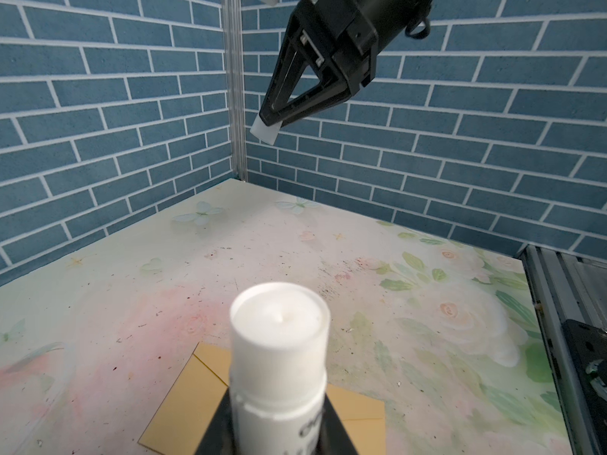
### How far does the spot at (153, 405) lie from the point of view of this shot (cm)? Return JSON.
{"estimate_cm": 23.7}

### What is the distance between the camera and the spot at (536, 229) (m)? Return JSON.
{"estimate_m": 0.559}

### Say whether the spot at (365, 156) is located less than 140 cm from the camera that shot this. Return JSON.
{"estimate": true}

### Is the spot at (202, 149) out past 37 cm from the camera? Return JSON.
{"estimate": true}

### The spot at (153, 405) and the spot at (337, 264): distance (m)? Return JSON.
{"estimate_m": 0.334}

